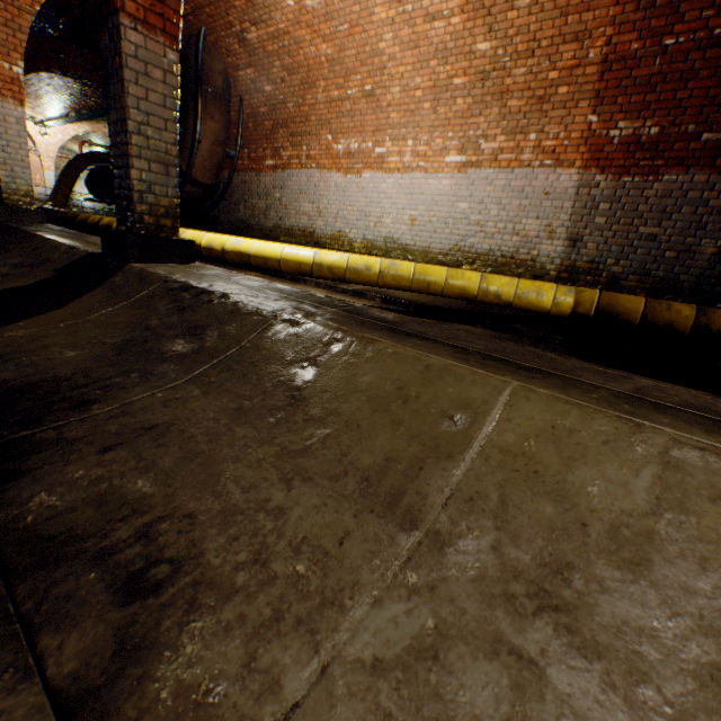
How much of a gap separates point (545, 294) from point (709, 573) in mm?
4366

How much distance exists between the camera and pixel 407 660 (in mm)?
697

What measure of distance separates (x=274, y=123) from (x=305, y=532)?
9958 mm

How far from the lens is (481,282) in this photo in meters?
4.91

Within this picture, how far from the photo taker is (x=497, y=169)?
594 centimetres

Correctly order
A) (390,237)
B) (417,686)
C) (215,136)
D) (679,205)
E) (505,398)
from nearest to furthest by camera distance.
(417,686)
(505,398)
(679,205)
(390,237)
(215,136)

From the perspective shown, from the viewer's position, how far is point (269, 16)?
6691mm

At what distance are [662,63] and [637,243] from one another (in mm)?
2118

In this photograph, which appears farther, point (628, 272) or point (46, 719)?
point (628, 272)

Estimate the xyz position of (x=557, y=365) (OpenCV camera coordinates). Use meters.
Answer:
(0.93, 0.02, 1.71)

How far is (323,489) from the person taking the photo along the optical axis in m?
1.08

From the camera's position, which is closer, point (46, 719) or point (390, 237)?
point (46, 719)

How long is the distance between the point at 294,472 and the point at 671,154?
20.6 ft

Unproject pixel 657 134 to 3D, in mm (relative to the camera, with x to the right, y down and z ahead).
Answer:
(3863, -2939, 4691)

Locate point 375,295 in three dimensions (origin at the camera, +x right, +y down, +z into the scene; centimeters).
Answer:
(26, -109, 608)

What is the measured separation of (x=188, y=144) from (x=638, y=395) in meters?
10.5

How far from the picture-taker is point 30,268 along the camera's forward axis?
346 cm

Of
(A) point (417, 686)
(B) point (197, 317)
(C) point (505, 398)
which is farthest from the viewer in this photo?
(B) point (197, 317)

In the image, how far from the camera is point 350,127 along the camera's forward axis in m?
7.39

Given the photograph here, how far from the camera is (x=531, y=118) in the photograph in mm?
5480

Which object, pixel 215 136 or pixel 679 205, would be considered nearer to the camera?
pixel 679 205

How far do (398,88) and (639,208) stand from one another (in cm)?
449

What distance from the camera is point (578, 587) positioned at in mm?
819
